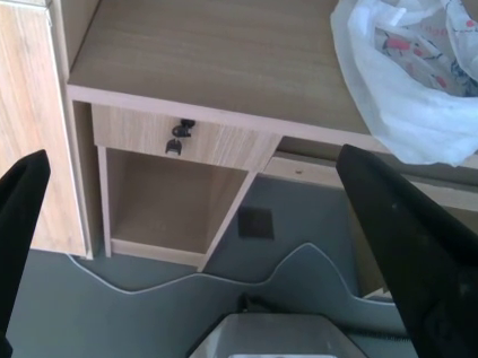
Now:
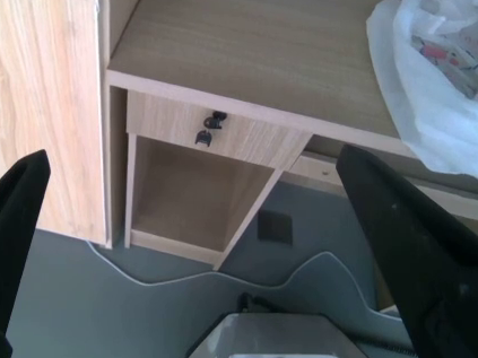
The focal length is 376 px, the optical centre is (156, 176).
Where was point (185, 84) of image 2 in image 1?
[150, 94]
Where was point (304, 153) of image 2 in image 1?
[276, 154]
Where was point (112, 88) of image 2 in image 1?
[75, 103]
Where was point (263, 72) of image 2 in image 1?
[229, 76]
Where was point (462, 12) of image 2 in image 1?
[422, 3]
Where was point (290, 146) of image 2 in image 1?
[262, 148]
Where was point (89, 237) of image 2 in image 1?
[68, 250]
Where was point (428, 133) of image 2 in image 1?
[395, 125]
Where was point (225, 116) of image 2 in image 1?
[193, 124]
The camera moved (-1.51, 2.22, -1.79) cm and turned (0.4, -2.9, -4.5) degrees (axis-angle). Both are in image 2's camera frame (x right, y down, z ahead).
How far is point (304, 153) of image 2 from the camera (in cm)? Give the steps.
In image 1: (276, 154)
Lens distortion: small
Without the rotation = (276, 154) rotated by (-0.4, 2.9, 4.5) degrees = (299, 167)
Parallax in y = 167 - 153 = 14 px
Pixels from centre = 167 - 176 = -9 px
Depth = (focal length * move down - pixels from centre * move ahead) / parallax = (376 * 2.22 - (-9) * (-1.79)) / 14 = (834.72 - 16.11) / 14 = 818.61 / 14 = 58.5 cm
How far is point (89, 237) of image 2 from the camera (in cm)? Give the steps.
In image 1: (68, 250)
Lens distortion: small
Without the rotation = (68, 250) rotated by (-0.4, 2.9, 4.5) degrees = (82, 246)
Parallax in y = 246 - 237 = 9 px, too small to triangulate
Depth ~ 103.4 cm
